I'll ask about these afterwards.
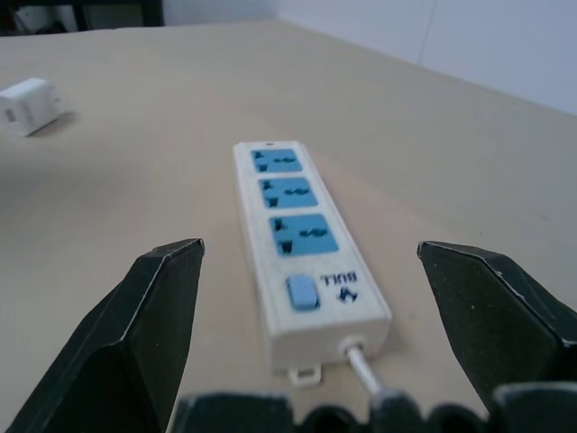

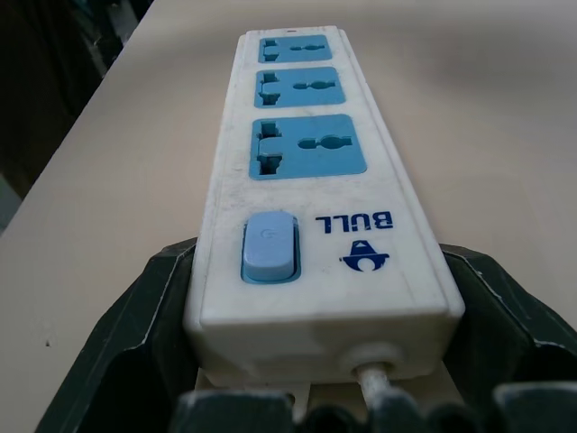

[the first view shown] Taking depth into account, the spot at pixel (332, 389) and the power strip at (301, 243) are 7.2 cm apart.
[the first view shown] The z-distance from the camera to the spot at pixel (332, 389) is 16.6 cm.
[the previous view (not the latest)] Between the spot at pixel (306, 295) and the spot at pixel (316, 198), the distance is 8.2 cm.
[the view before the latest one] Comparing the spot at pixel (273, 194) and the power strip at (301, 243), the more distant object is the spot at pixel (273, 194).
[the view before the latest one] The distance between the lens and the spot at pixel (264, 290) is 16.2 cm.
